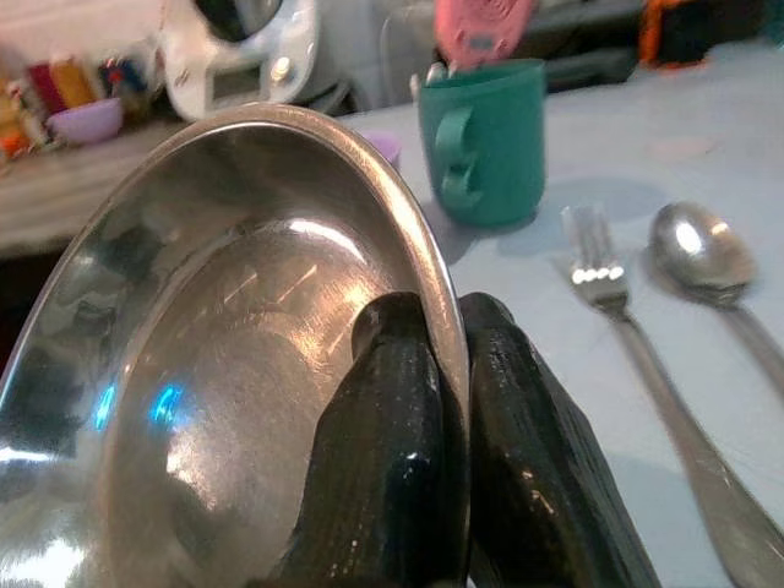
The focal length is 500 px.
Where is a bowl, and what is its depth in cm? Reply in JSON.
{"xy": [96, 121], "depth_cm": 93.6}
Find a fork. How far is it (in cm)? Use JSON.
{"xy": [747, 539], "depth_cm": 14.1}
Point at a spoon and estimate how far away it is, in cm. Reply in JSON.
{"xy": [703, 257], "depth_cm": 23.9}
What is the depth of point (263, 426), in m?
0.13
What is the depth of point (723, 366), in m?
0.20
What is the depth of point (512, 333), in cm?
7.5
